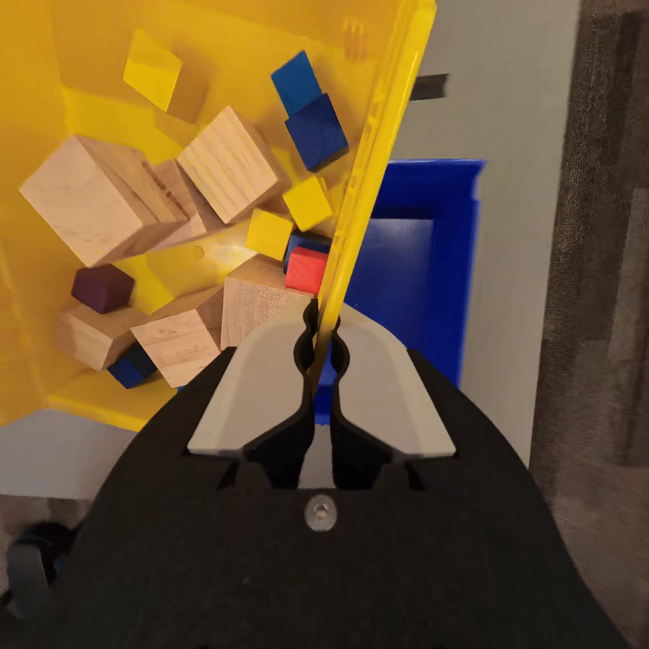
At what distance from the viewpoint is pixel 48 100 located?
6.20 inches

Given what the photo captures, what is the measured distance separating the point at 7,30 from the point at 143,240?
0.124 meters

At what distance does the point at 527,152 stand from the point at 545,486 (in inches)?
51.72

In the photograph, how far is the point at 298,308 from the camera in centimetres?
11.5

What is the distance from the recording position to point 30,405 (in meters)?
0.188

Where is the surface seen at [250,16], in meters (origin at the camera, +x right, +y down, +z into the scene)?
(-0.037, -0.152, 0.134)

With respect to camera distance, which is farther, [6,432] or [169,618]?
[6,432]

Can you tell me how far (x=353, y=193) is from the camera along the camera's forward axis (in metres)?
0.115

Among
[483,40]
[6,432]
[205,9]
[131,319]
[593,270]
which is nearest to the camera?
[205,9]

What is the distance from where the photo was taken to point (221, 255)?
0.610ft

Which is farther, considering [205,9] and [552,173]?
[552,173]

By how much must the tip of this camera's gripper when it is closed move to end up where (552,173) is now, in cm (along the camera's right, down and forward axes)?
(27.0, -16.8, 17.8)

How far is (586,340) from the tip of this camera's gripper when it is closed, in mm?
1266

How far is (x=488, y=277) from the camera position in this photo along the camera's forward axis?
0.348 m

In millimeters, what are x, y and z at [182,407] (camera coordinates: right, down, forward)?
(-38, 22, 73)

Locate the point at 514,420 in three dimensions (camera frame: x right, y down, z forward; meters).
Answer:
(0.260, 0.132, 0.374)

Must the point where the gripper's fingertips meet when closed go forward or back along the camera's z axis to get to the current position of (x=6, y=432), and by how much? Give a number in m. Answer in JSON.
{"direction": "forward", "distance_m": 0.330}

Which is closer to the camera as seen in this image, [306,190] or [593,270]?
[306,190]

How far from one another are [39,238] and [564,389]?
140.0 cm

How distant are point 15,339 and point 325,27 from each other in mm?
251

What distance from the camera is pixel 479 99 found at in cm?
31.7

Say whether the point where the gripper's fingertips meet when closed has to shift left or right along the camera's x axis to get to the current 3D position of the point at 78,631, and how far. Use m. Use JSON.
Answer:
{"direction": "left", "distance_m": 0.033}

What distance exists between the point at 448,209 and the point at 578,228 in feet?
3.236

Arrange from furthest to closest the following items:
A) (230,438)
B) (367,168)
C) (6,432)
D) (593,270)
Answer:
1. (593,270)
2. (6,432)
3. (367,168)
4. (230,438)

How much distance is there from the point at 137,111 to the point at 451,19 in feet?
1.197

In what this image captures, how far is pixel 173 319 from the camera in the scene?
0.532 ft

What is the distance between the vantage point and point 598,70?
0.847 m
